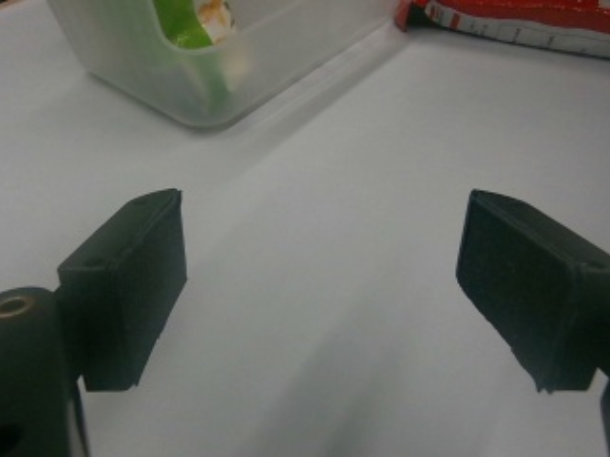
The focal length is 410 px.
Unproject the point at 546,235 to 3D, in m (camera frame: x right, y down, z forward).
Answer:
(0.046, 0.001, 0.080)

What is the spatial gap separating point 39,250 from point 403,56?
25.3 centimetres

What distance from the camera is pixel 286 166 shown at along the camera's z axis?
0.21 meters

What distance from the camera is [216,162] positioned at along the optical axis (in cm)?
21.1

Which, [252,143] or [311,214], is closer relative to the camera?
[311,214]

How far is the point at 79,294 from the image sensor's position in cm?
7.0

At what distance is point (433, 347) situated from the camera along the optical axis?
0.15 m

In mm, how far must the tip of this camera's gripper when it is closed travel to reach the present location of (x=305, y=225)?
72

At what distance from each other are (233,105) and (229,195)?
5.6 cm

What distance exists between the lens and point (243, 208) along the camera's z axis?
7.51 inches

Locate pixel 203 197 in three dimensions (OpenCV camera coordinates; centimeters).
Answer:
(-4.9, -1.5, 19.5)

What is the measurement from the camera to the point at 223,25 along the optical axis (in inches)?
8.32

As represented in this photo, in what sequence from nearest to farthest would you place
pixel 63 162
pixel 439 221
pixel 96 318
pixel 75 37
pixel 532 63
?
pixel 96 318, pixel 439 221, pixel 63 162, pixel 75 37, pixel 532 63

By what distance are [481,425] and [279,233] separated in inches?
4.06

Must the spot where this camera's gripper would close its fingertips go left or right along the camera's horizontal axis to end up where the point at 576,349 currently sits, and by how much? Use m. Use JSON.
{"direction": "right", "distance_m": 0.041}

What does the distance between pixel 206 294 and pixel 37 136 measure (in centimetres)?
14.9

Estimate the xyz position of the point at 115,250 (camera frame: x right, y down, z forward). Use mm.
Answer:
(-35, 4, 75)

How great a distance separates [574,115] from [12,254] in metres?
0.30

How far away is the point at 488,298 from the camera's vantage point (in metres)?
0.10

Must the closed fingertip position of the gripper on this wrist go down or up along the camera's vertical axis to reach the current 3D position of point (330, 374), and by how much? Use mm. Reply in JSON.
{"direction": "down", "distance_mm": 43}

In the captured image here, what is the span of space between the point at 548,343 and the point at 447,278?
90 mm

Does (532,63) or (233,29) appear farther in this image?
(532,63)

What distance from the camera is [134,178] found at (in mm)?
203

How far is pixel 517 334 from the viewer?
0.09 metres

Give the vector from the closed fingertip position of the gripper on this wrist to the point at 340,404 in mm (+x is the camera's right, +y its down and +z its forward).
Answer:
(4, 50, 21)

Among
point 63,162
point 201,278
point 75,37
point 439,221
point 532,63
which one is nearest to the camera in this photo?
point 201,278

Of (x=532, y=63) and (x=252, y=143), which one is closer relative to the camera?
(x=252, y=143)
